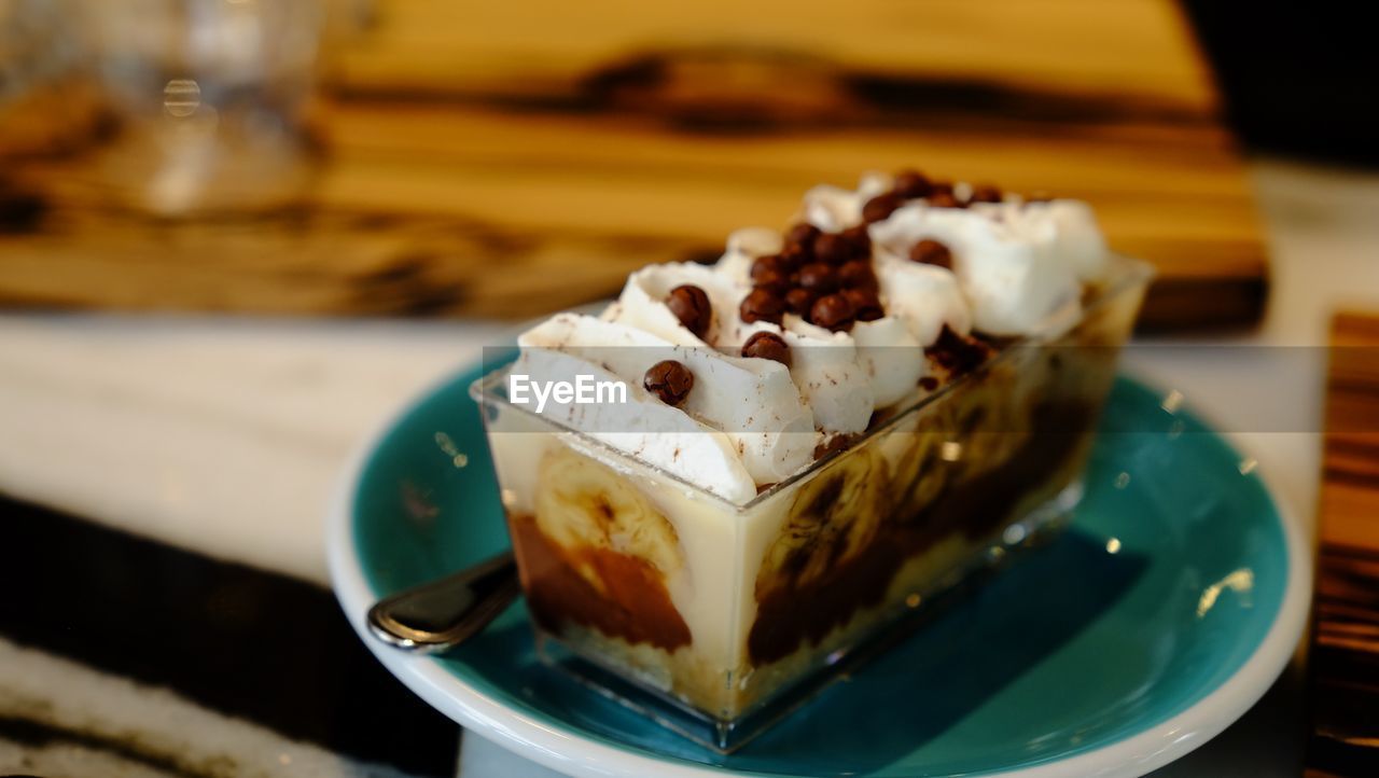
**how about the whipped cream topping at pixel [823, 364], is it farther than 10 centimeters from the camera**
Yes

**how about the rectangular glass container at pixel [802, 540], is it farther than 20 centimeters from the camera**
Yes

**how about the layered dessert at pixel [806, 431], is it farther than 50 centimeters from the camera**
No

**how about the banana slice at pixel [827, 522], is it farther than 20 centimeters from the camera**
Yes

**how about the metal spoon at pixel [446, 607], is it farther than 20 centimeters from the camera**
Yes

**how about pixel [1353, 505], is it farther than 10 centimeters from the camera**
Yes

